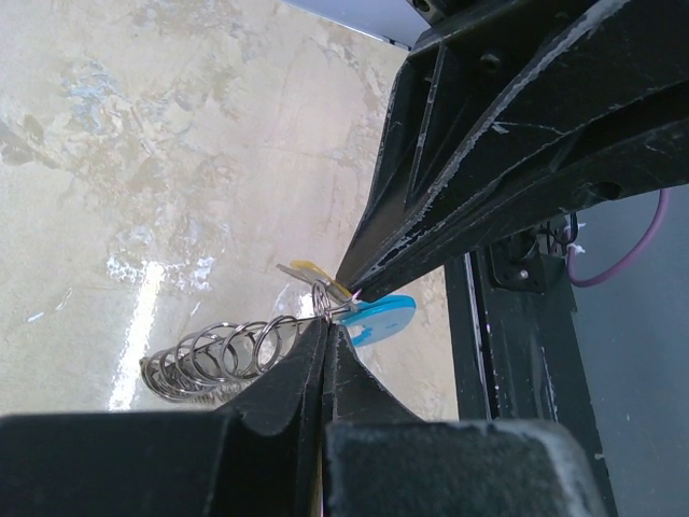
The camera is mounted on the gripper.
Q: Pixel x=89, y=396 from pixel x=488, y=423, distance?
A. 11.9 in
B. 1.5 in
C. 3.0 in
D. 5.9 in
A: A.
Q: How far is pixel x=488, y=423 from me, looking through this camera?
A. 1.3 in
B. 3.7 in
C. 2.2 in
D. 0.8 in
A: A.
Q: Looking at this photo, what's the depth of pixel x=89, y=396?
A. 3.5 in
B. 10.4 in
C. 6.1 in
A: B.
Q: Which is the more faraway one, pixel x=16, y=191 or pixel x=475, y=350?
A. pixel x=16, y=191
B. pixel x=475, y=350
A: B.
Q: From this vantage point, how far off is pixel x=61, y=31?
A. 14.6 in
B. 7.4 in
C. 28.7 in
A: A.
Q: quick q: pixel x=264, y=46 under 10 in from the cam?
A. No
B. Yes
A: A.
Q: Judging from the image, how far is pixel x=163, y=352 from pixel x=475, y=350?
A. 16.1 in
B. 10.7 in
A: B.
